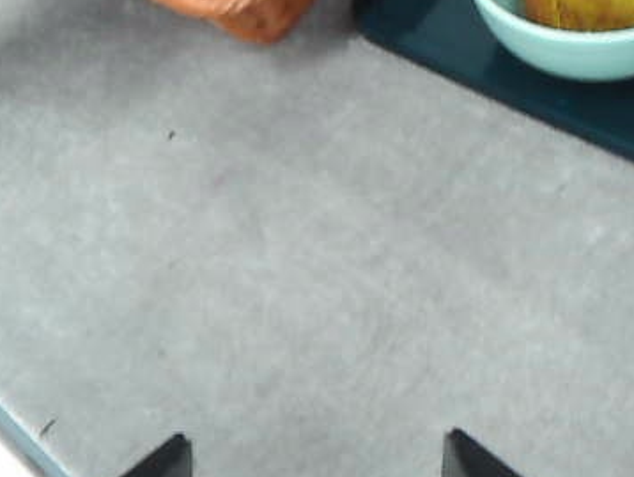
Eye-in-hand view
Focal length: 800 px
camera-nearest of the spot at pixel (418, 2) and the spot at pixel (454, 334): The spot at pixel (454, 334)
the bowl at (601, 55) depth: 316 mm
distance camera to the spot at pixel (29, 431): 358 mm
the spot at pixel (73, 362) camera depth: 367 mm
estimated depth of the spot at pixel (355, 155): 378 mm
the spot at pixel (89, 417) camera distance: 352 mm
